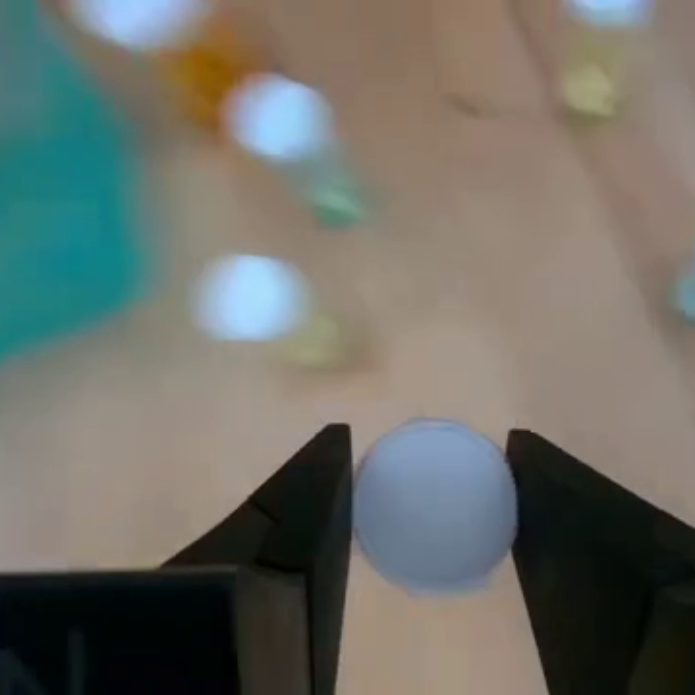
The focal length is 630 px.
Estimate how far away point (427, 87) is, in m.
0.267
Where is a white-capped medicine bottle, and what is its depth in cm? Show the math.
Location: (431, 504)
Edges: (435, 419), (435, 591)
Apparent size = 591 − 419 = 172 px
True size ≈ 2.6 cm
Distance from the camera = focal length × true size ÷ apparent size = 630 × 2.6 ÷ 172 = 9.5 cm
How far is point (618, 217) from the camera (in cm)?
23.4
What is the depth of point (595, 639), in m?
0.075
